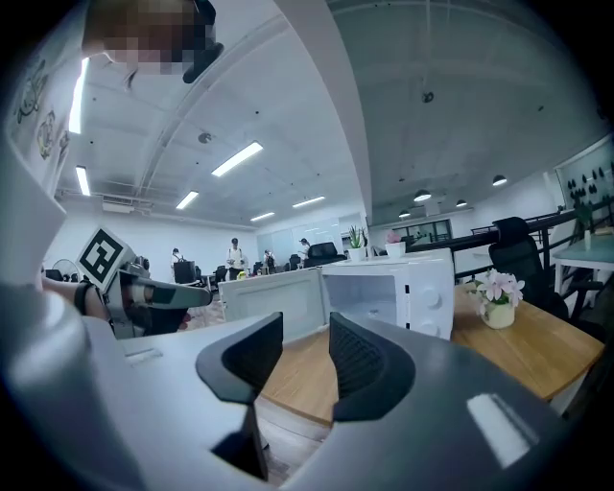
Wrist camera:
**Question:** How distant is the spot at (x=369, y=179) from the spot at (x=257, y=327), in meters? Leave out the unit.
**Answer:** 2.72

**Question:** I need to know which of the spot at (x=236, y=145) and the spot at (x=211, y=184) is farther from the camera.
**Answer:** spot at (x=211, y=184)

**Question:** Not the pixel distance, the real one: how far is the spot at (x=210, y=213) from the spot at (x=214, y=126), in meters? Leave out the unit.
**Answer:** 3.98

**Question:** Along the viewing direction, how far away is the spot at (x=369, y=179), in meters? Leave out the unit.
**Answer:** 2.27

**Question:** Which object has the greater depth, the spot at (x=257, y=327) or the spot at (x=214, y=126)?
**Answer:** spot at (x=214, y=126)

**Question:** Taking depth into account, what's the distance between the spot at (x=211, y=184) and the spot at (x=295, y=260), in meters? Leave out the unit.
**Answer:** 3.78

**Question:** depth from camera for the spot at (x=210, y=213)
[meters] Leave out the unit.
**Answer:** 5.22

